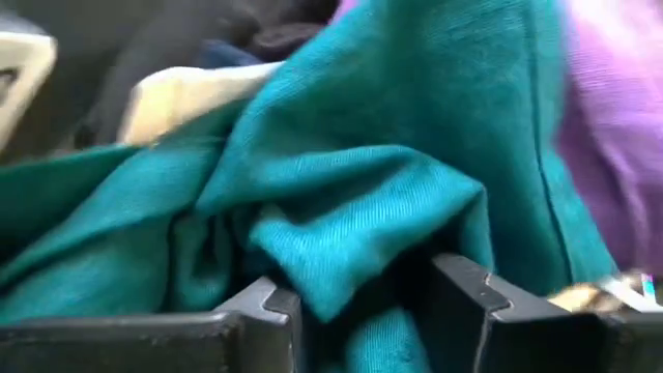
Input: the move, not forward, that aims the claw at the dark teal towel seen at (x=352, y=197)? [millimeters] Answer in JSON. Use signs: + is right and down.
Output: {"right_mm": -6, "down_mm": -20}
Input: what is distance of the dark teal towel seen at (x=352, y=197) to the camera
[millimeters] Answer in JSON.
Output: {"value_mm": 96}
